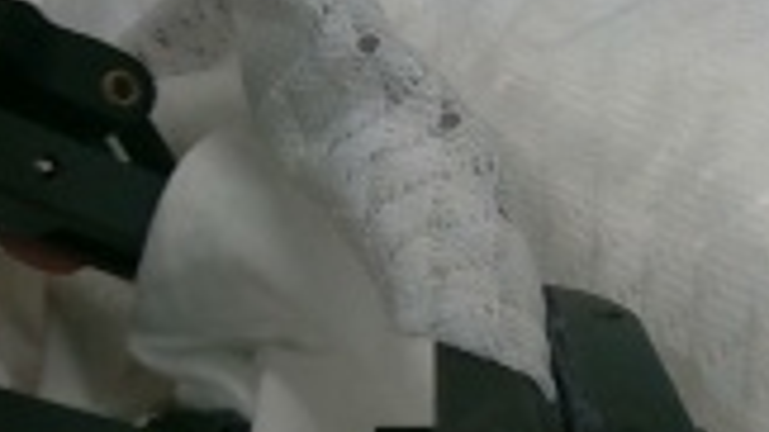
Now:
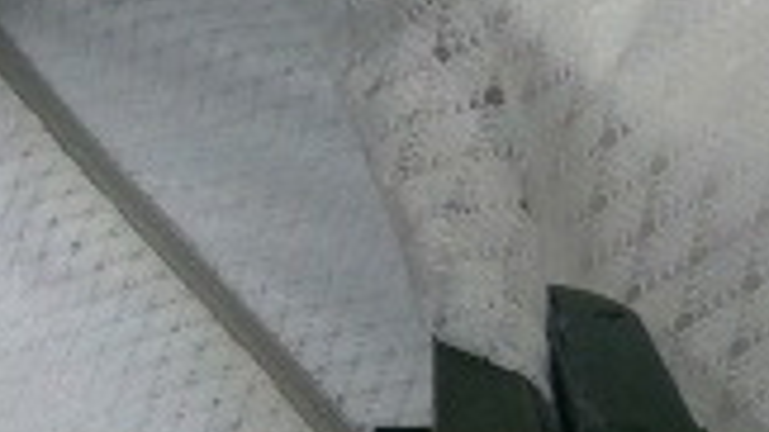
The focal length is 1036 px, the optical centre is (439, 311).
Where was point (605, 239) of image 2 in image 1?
out of view
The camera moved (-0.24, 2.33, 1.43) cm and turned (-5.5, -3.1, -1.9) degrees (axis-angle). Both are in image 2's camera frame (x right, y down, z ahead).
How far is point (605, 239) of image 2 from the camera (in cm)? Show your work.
Same point in image 1: out of view, so can't triangulate
Estimated depth ≈ 19.3 cm
